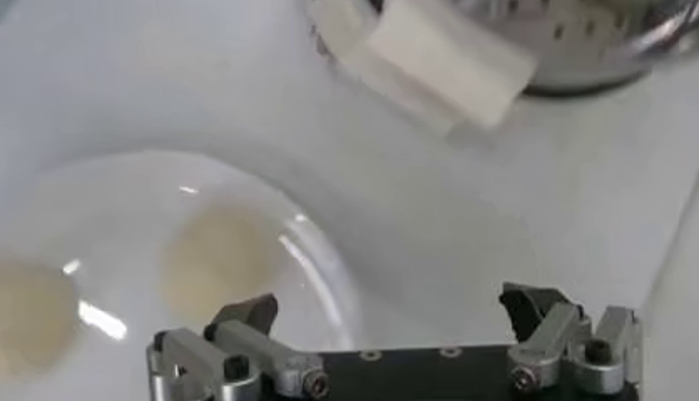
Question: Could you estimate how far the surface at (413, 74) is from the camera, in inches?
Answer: Around 10.9 in.

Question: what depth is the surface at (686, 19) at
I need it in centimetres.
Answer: It's 32.0 cm away.

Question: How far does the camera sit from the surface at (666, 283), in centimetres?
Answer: It's about 53.2 cm away.

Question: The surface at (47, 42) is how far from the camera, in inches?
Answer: 16.2 in or so.

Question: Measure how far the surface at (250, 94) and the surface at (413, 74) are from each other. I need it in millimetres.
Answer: My estimate is 208 mm.

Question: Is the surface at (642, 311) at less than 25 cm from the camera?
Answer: no

